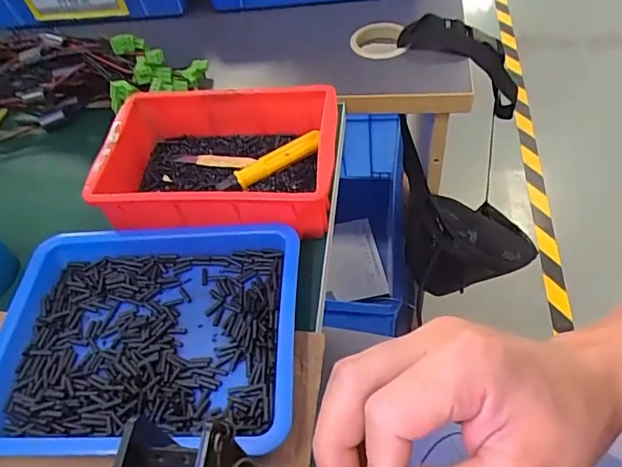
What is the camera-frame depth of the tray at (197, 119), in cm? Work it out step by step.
Edges: (96, 156), (335, 167)
Physical size across the line of sight: about 21.0 cm
Apparent size = sqrt((335 - 96)^2 + (167 - 156)^2) = 239 px
Focal length: about 500 px
Distance from the camera = focal length * physical size / apparent size = 500 * 21.0 / 239 = 43.9 cm
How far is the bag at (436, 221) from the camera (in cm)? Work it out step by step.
Edges: (427, 14), (462, 291)
Physical size across the line of sight: about 36.5 cm
Apparent size = sqrt((462 - 427)^2 + (291 - 14)^2) = 279 px
Distance from the camera = focal length * physical size / apparent size = 500 * 36.5 / 279 = 65.4 cm
